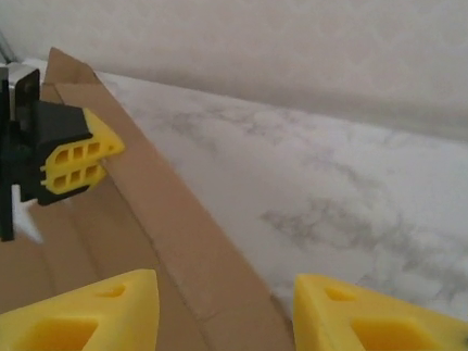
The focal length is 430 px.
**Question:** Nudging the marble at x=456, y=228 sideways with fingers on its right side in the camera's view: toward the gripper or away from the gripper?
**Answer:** toward the gripper

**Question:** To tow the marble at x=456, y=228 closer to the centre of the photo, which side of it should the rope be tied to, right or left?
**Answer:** left

